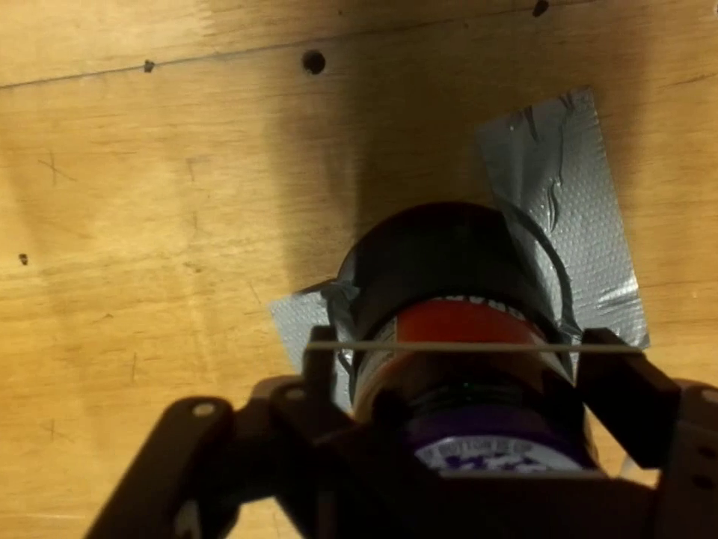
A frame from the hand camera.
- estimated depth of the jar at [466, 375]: 5.6in
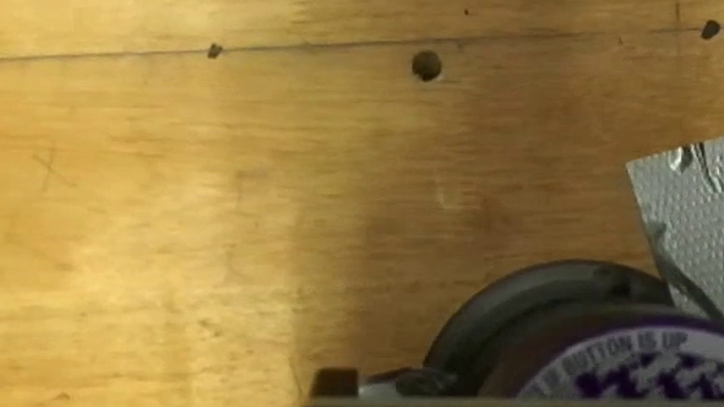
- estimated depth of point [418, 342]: 11.2in
